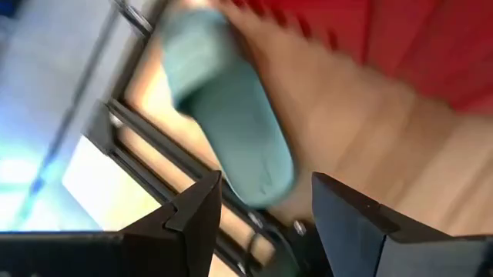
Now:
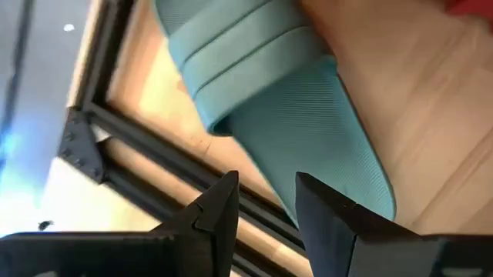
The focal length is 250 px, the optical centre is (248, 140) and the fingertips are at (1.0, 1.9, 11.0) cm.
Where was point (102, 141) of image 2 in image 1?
[116, 127]
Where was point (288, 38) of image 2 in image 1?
[222, 47]
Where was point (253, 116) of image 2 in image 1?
[207, 103]
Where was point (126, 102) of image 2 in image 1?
[137, 101]
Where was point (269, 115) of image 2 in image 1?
[220, 106]
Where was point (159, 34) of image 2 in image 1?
[161, 54]
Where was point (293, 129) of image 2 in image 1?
[234, 116]
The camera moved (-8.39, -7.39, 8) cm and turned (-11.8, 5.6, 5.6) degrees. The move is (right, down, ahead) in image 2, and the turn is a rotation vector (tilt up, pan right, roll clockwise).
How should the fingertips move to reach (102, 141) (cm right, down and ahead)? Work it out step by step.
Match in image 1: (116, 127)
Lens distortion: small
With the camera's turn undone = (116, 127) rotated by (11.8, -5.6, -5.6) degrees = (75, 87)
Parallax in y = 87 - 141 = -54 px
Pixels from centre = 87 - 140 = -53 px
Depth = (focal length * move down - pixels from centre * move ahead) / parallax = (250 * (-7.39) - (-53) * 8) / (-54) = (-1847.5 - (-424)) / (-54) = -1423.5 / (-54) = 26.4 cm
Right of the camera = (x - centre x) * depth / focal length = (102 - 248) * 26.4 / 250 = -15.4 cm
Down from the camera = (y - centre y) * depth / focal length = (141 - 140) * 26.4 / 250 = 0.1 cm
Offset = (right, down, depth) - fingertips = (-15.4, 0.1, 26.4) - (1.0, 1.9, 11.0) = (-16.4, -1.8, 15.4) cm
Between the fingers? no
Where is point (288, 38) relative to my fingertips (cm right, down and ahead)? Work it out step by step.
Match in image 1: (222, 47)
Lens distortion: small
With the camera's turn undone = (222, 47) rotated by (11.8, -5.6, -5.6) degrees = (180, -15)
Parallax in x = 180 - 288 = -108 px
Pixels from centre = 180 - 248 = -68 px
Depth = (focal length * move right - pixels from centre * move ahead) / parallax = (250 * (-8.39) - (-68) * 8) / (-108) = (-2097.5 - (-544)) / (-108) = -1553.5 / (-108) = 14.4 cm
Right of the camera = (x - centre x) * depth / focal length = (288 - 248) * 14.4 / 250 = 2.3 cm
Down from the camera = (y - centre y) * depth / focal length = (38 - 140) * 14.4 / 250 = -5.9 cm
Offset = (right, down, depth) - fingertips = (2.3, -5.9, 14.4) - (1.0, 1.9, 11.0) = (1.3, -7.8, 3.4) cm
Between the fingers? no
